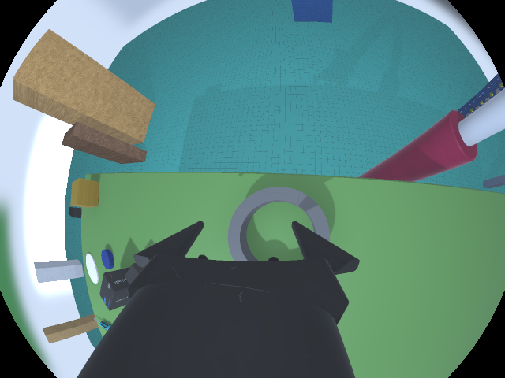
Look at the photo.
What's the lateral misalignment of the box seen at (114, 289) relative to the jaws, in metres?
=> left: 0.207
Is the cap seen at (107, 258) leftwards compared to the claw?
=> Yep
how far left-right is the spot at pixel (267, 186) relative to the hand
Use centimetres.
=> right: 2.1
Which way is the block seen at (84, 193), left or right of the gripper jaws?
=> left
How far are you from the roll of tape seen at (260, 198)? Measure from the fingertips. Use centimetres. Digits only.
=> 3.5
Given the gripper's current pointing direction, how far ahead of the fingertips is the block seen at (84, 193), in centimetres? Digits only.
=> 9.7
